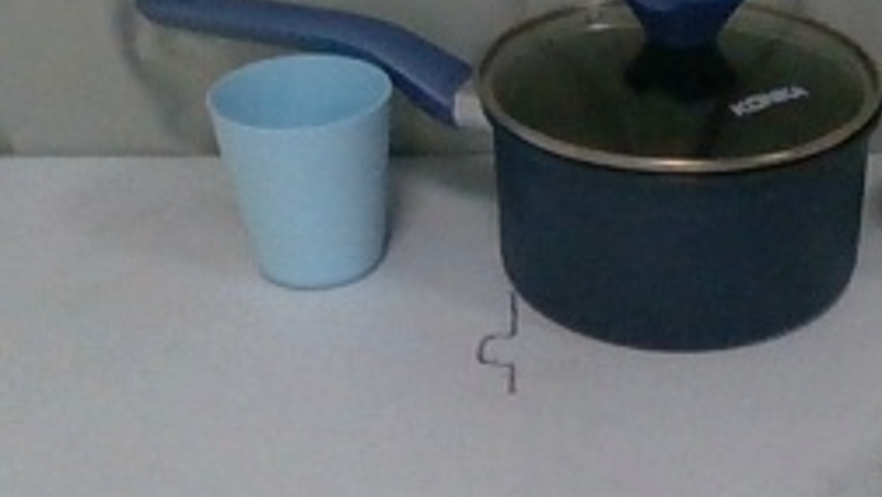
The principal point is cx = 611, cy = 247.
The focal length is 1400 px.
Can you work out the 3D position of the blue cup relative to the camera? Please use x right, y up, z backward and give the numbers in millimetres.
(-136, 43, -553)
